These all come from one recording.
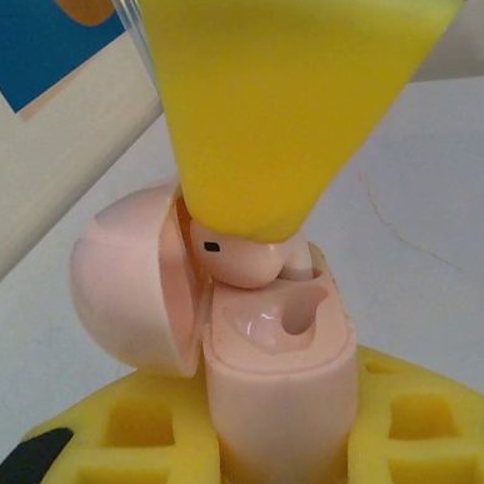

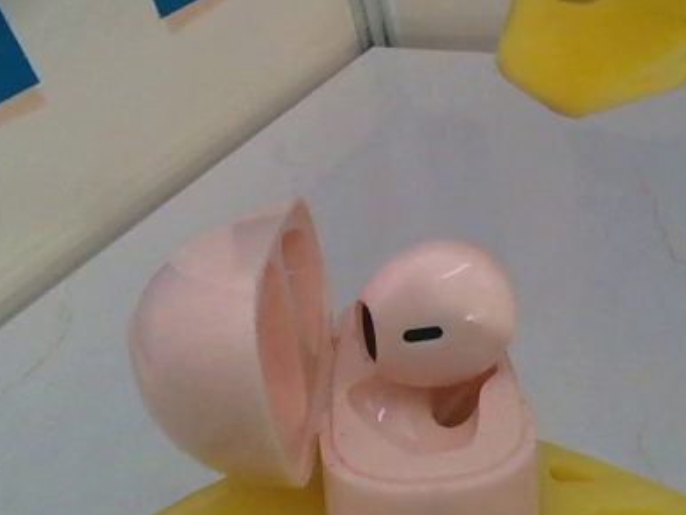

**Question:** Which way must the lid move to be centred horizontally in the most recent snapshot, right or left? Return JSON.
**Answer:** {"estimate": "right"}

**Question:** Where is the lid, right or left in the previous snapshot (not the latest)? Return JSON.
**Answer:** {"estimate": "left"}

